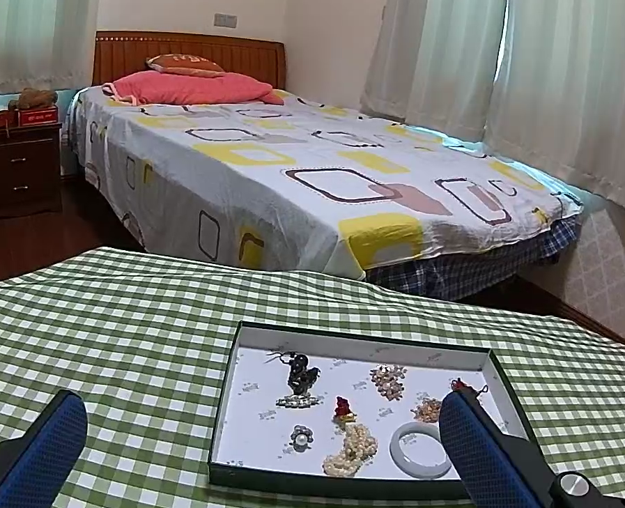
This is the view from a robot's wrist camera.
- Which would the camera see as farther away: the surface at x=602, y=150 or the surface at x=249, y=391?
a: the surface at x=249, y=391
b: the surface at x=602, y=150
- b
- For the surface at x=397, y=65 and the surface at x=517, y=481, whose distance to the camera is larger?
a: the surface at x=397, y=65
b: the surface at x=517, y=481
- a
- What's the z-distance of the surface at x=555, y=204 from the camera?
a: 1.49 meters
b: 3.17 meters
- a
- What's the camera's distance to the surface at x=613, y=426?
a: 0.23 meters
b: 0.65 meters
c: 0.32 meters
d: 0.45 meters
- d
- Could you check if the surface at x=570, y=262 is closer to the camera than 4 meters?
a: No
b: Yes
- b
